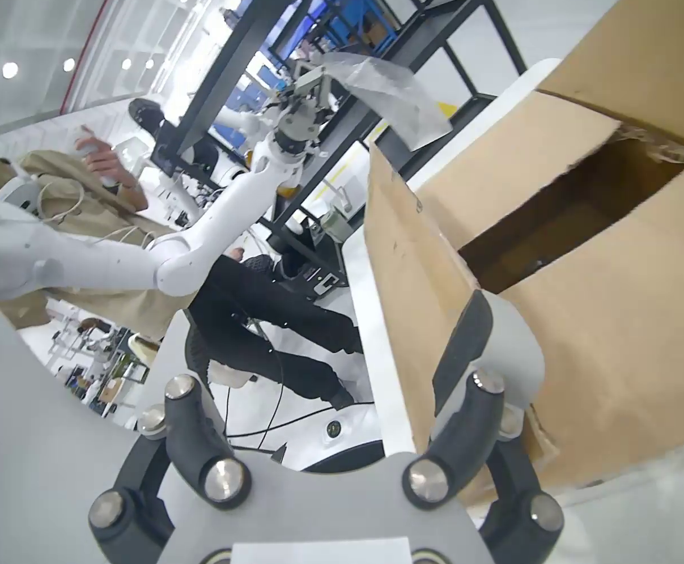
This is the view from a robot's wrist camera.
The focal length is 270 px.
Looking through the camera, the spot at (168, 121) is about 1.268 m away.
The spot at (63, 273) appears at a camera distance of 0.430 m.
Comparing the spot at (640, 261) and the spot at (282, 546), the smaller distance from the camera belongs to the spot at (282, 546).
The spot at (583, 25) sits 1.308 m from the camera.
